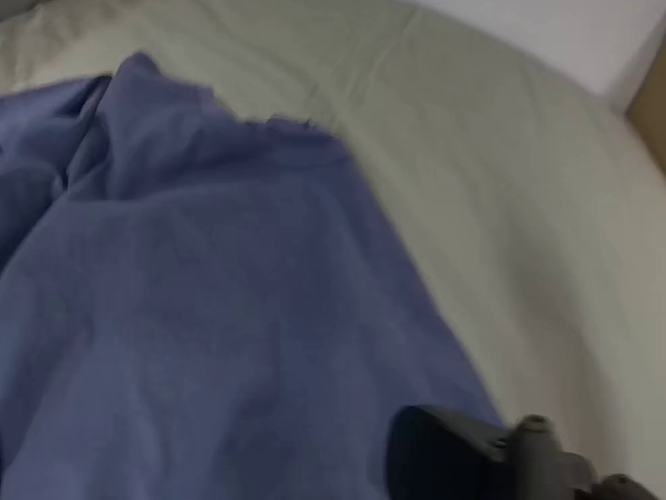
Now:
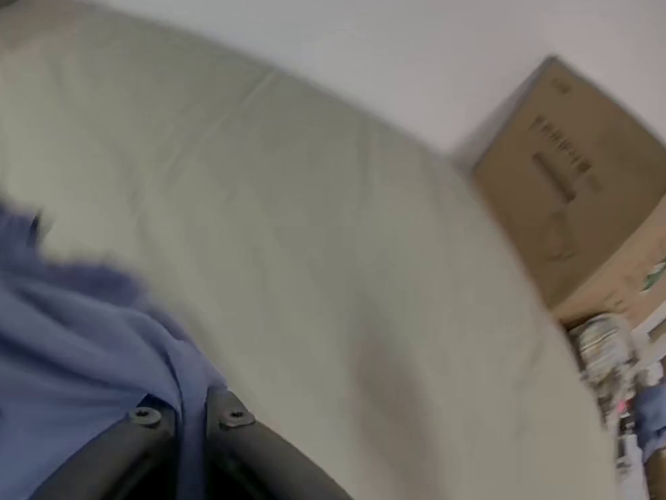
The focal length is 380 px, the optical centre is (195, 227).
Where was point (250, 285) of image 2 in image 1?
[464, 204]
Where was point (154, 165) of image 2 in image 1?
[336, 85]
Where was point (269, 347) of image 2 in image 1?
[495, 272]
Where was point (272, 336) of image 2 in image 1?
[495, 260]
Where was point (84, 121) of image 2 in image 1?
[250, 47]
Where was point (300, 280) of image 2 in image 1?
[509, 203]
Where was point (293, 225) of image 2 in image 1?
[488, 147]
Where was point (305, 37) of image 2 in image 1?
out of view
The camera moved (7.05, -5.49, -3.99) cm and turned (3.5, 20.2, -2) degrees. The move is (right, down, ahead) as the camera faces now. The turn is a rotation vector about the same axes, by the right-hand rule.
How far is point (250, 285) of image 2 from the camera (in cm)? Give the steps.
In image 1: (464, 204)
Lens distortion: too large to triangulate
Depth ≈ 39.3 cm
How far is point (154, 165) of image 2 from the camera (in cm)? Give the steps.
In image 1: (336, 85)
Lens distortion: too large to triangulate
Depth ≈ 47.9 cm
